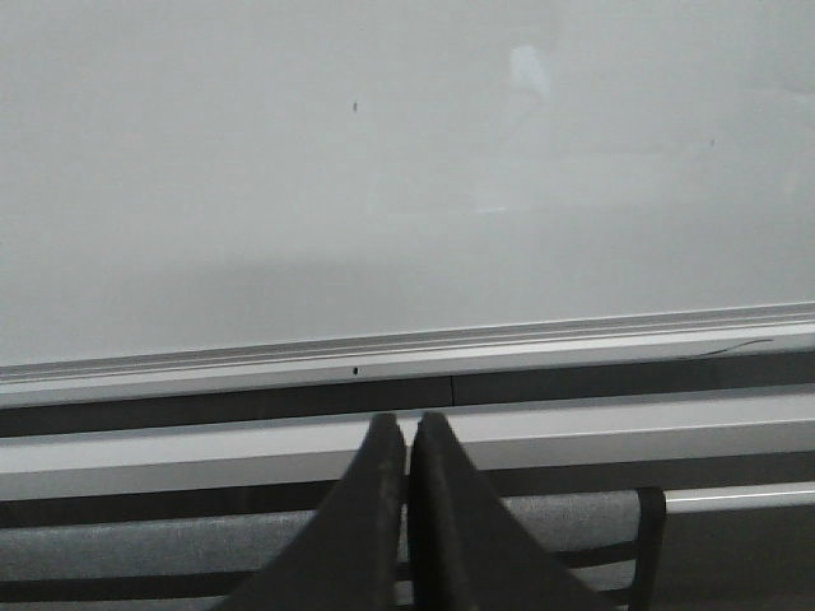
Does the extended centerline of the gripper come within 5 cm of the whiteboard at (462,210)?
yes
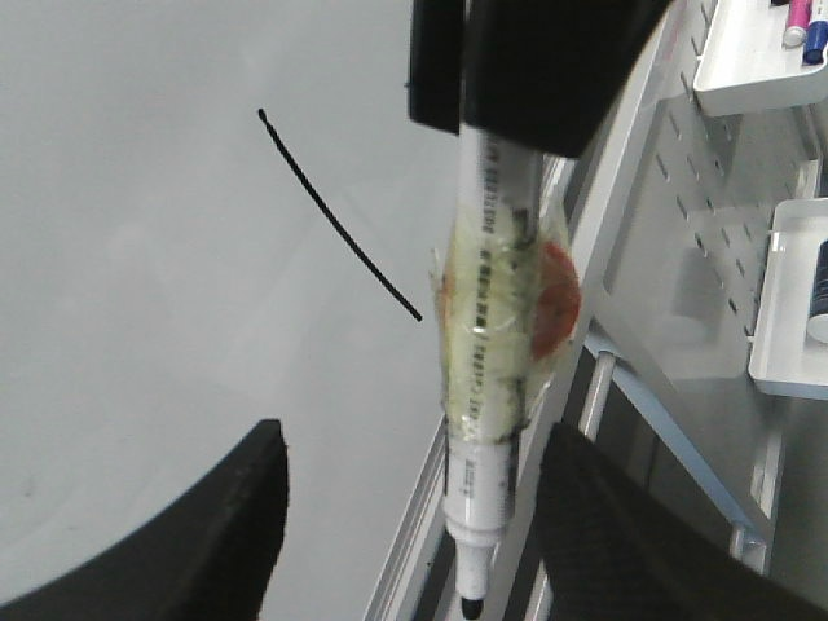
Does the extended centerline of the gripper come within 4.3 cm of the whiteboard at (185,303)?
no
